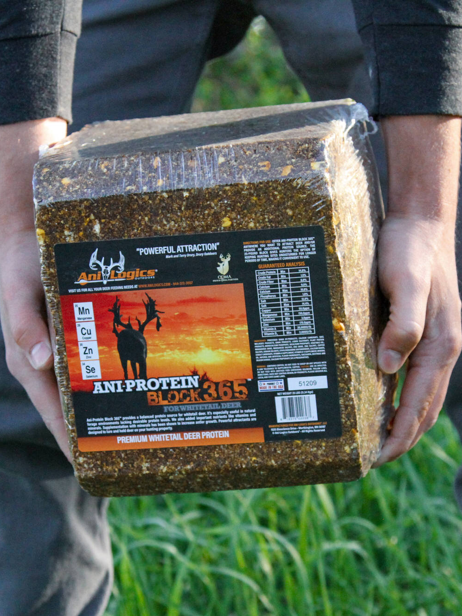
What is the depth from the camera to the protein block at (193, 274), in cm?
185.3
